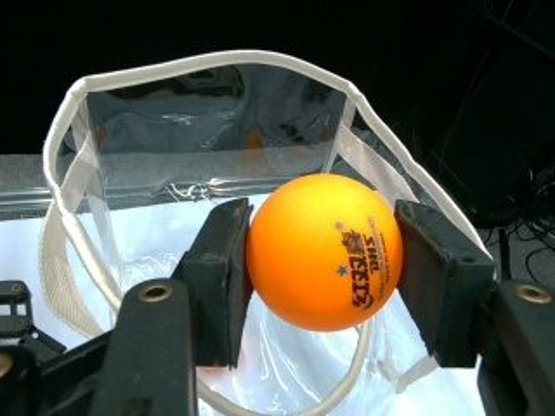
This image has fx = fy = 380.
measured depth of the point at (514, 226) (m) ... 1.56
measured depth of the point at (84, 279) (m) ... 0.37
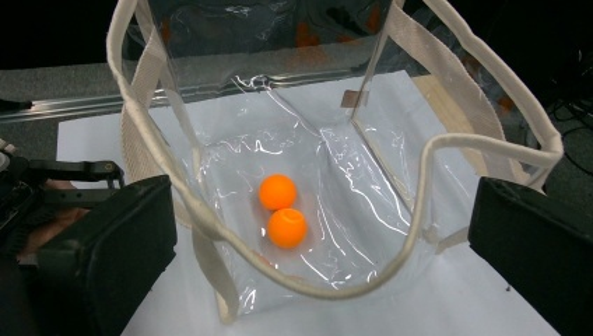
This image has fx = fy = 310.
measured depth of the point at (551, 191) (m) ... 1.16
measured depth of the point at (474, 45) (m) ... 0.20
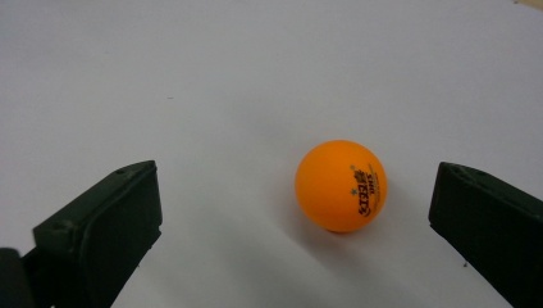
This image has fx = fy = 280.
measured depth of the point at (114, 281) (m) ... 0.06
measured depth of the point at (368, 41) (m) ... 0.20
